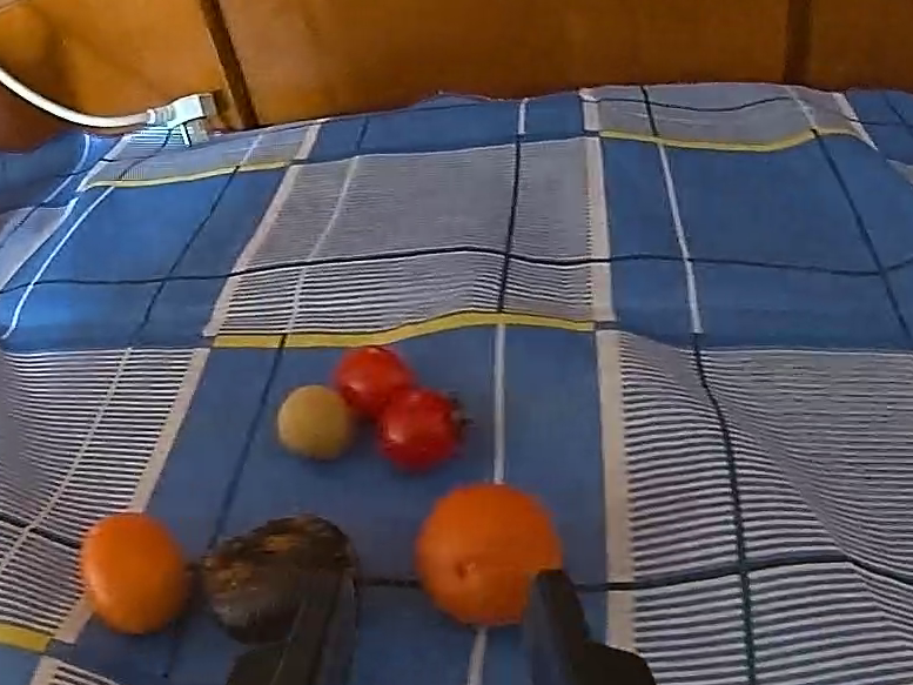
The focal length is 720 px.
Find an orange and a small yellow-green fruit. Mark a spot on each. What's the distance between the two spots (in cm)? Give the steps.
Orange: pixel (484, 539), depth ~ 18.5 cm
Small yellow-green fruit: pixel (314, 422), depth ~ 24.5 cm
Difference in the image plane ~ 6.2 cm
Depth difference = 24.5 - 18.5 = 6.0 cm
Total distance = sqrt(difference in the image plane**2 + depth difference**2) = sqrt(6.2**2 + 6.0**2) = 8.6 cm
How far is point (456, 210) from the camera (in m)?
0.343
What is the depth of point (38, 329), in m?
0.334
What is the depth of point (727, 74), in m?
0.417
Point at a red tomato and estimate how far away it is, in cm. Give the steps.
Location: (418, 428)
Edges: (383, 411), (457, 448)
Span in the image = sqrt((457 - 383)**2 + (448 - 411)**2) = 83 px
Actual span ~ 2.7 cm
Distance = focal length * actual span / span in the image = 720 * 2.7 / 83 = 23.4 cm
